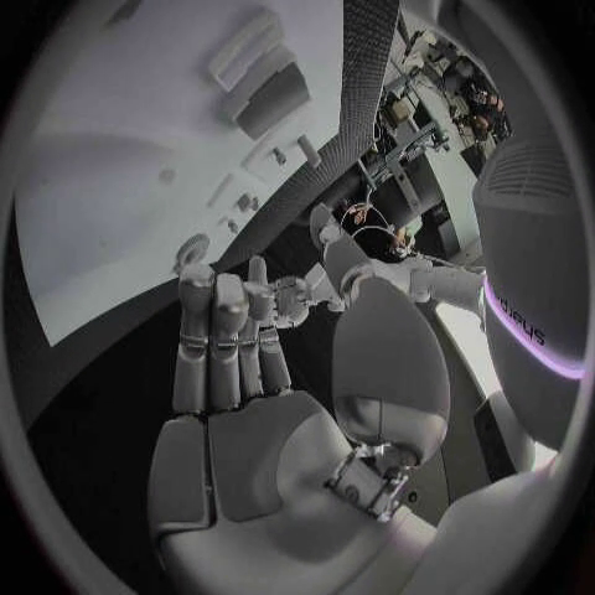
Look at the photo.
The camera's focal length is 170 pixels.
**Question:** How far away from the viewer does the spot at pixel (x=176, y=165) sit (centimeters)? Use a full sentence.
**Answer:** Along the camera's viewing axis, the spot at pixel (x=176, y=165) is 11.0 centimeters out.

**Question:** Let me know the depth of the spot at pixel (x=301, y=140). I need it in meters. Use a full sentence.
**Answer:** The distance from the camera to the spot at pixel (x=301, y=140) is 0.198 meters.

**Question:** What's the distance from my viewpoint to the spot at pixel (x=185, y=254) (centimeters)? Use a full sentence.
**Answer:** From where the picture was taken, the spot at pixel (x=185, y=254) is about 23.5 centimeters away.

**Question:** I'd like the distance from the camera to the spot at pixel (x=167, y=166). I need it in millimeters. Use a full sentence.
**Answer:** Seen from the camera, the spot at pixel (x=167, y=166) lies at a depth of 103 millimeters.

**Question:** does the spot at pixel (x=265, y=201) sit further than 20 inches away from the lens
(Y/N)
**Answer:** N

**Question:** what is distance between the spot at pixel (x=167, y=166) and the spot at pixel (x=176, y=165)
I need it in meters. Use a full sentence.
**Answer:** The spot at pixel (x=167, y=166) and the spot at pixel (x=176, y=165) are 0.009 meters apart.

